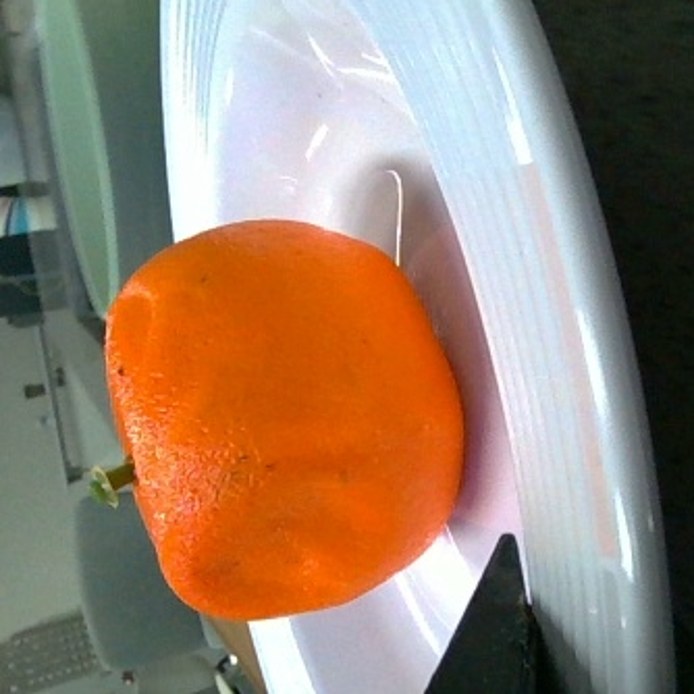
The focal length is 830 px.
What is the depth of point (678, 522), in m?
0.139
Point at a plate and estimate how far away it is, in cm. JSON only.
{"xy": [362, 84], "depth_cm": 15.9}
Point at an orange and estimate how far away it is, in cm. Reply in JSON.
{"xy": [291, 426], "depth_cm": 13.2}
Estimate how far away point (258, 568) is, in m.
0.136
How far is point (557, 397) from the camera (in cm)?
6.8
